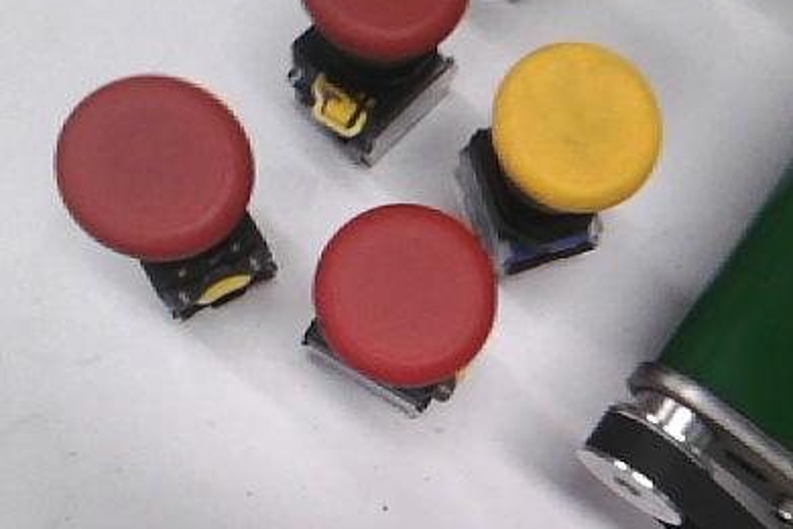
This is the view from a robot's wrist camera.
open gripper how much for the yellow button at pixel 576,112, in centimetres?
3.8 cm
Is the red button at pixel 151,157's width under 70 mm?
yes
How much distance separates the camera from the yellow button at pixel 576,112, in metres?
0.220 m
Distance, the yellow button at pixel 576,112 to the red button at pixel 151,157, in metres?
0.090 m
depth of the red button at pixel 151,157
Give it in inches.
7.9 in
